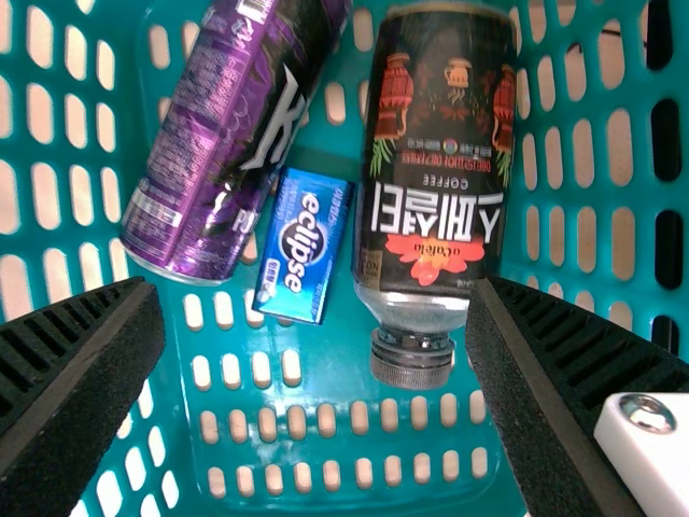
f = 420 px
What's the range from the camera to the coffee bottle near (x=436, y=162)? Round it.
It's 17 cm away.
What's the range from the camera to point (x=490, y=45)? Round it.
It's 16 cm away.
What's the range from the camera to point (x=2, y=115)? Round it.
It's 15 cm away.
